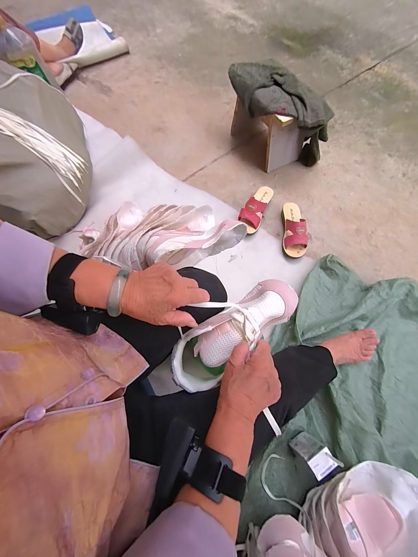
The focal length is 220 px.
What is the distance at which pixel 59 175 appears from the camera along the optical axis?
76.3 cm

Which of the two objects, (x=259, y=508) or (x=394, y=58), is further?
(x=394, y=58)

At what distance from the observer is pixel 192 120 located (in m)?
1.104

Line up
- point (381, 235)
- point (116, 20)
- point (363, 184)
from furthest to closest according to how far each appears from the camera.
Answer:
point (116, 20)
point (363, 184)
point (381, 235)

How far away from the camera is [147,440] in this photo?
284 mm

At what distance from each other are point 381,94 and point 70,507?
1.730 metres

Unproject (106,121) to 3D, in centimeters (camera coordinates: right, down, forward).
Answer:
(-51.3, -78.9, 110.1)

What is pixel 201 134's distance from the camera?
3.504 ft

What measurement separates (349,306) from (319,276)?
0.422ft

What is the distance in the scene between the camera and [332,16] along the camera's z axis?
55.19 inches

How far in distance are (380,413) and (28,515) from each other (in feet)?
2.538

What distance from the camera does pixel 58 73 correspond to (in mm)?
1200

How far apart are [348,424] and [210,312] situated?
48.1 centimetres

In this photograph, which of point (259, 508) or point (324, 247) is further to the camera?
point (324, 247)

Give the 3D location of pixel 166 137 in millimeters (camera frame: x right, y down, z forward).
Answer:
(-208, -694, 1082)

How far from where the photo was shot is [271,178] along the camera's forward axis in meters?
0.923

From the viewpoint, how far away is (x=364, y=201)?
0.866 m

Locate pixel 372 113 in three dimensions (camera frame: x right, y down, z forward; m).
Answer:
(0.784, -0.791, 1.056)

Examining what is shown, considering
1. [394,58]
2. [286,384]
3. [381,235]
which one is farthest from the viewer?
[394,58]

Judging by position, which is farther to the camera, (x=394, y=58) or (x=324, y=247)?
(x=394, y=58)

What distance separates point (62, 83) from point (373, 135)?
1.641 meters

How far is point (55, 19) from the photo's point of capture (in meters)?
1.353

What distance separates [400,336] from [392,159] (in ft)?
2.492
